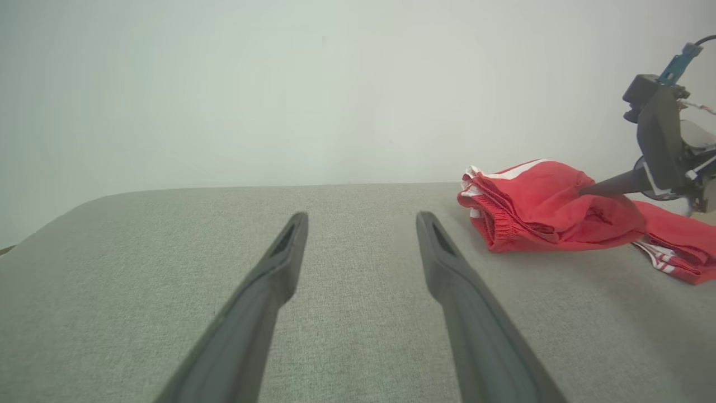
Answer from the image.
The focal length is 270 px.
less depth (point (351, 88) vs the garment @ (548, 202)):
garment @ (548, 202)
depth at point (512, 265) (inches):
12
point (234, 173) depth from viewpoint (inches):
25
